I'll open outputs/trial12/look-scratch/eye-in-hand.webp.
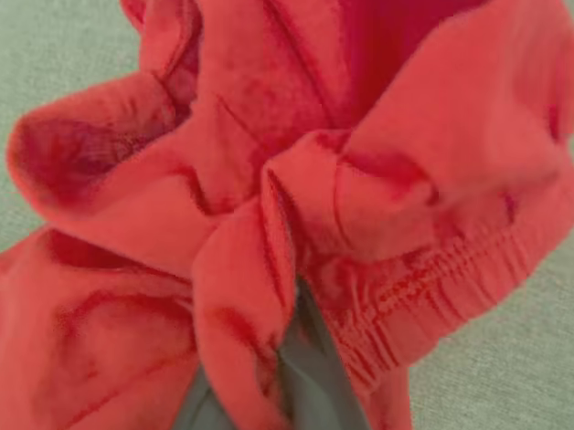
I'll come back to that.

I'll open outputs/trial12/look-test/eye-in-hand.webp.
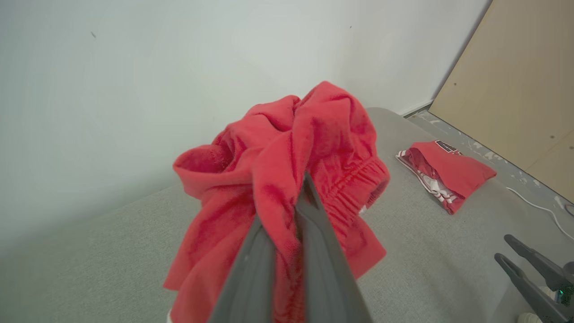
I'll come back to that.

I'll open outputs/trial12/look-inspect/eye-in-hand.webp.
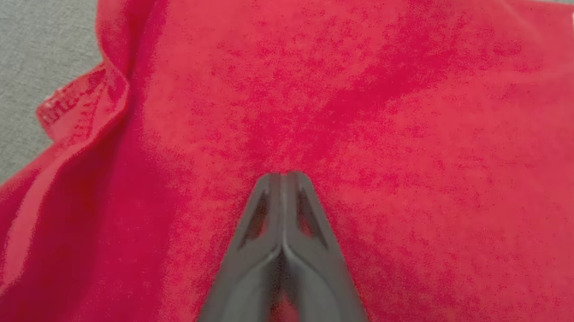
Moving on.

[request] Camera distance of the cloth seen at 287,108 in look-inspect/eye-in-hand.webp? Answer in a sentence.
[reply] From the lens, the cloth seen at 287,108 in look-inspect/eye-in-hand.webp is about 12.3 centimeters away.
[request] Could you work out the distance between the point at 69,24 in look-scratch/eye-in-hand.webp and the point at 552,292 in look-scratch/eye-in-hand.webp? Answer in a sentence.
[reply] Measured point to point, the point at 69,24 in look-scratch/eye-in-hand.webp and the point at 552,292 in look-scratch/eye-in-hand.webp are 22.6 centimeters apart.
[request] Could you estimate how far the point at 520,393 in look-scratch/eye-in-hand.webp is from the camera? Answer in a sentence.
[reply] The camera depth at the point at 520,393 in look-scratch/eye-in-hand.webp is 15.9 centimeters.
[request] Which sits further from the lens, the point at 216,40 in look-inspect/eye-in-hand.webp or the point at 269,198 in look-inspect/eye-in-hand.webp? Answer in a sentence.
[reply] For the point at 269,198 in look-inspect/eye-in-hand.webp versus the point at 216,40 in look-inspect/eye-in-hand.webp, the deeper object is the point at 216,40 in look-inspect/eye-in-hand.webp.
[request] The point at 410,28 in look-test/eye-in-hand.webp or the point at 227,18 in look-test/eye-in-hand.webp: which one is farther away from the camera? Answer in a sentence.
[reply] Comparing the point at 410,28 in look-test/eye-in-hand.webp with the point at 227,18 in look-test/eye-in-hand.webp, the object at greater depth is the point at 410,28 in look-test/eye-in-hand.webp.
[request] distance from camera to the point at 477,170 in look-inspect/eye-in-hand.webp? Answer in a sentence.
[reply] From where the picture was taken, the point at 477,170 in look-inspect/eye-in-hand.webp is about 10.2 centimeters away.
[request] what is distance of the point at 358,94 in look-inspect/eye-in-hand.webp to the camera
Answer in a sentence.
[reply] Relative to the camera, the point at 358,94 in look-inspect/eye-in-hand.webp sits at a depth of 12.1 centimeters.
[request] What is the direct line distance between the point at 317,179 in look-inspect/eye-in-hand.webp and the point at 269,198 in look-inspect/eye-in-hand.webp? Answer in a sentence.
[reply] In the real scene, the point at 317,179 in look-inspect/eye-in-hand.webp and the point at 269,198 in look-inspect/eye-in-hand.webp are separated by 2.2 centimeters, point to point.
